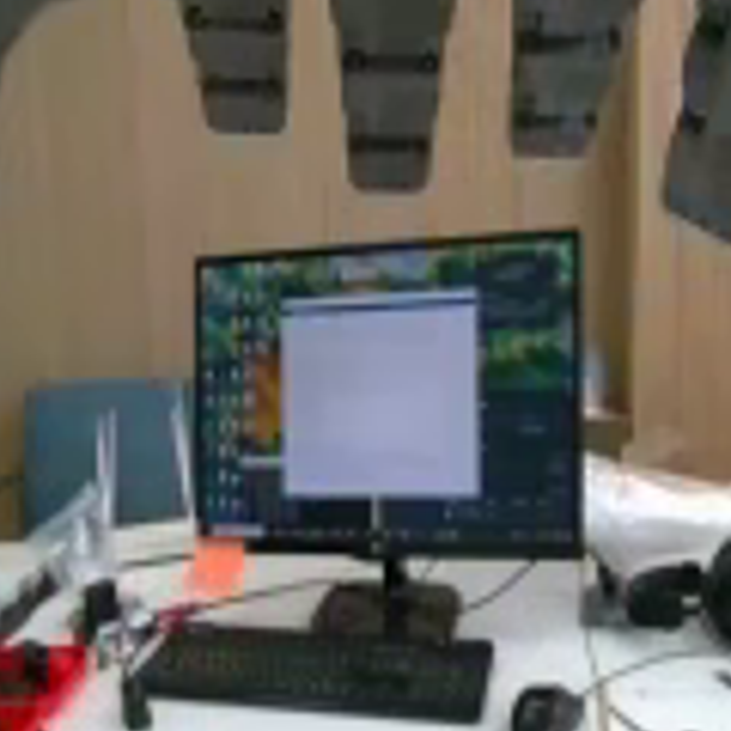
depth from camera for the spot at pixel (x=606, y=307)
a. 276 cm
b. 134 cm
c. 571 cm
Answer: a. 276 cm
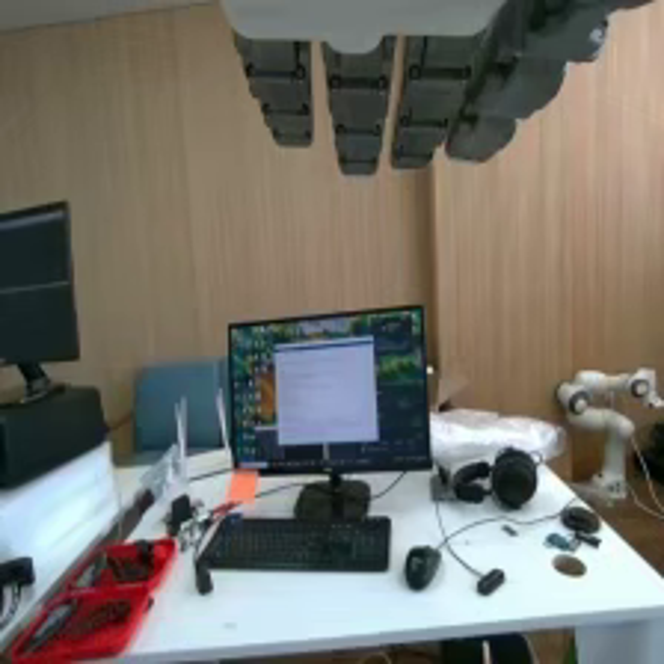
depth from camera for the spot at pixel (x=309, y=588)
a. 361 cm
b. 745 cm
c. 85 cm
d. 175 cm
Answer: c. 85 cm
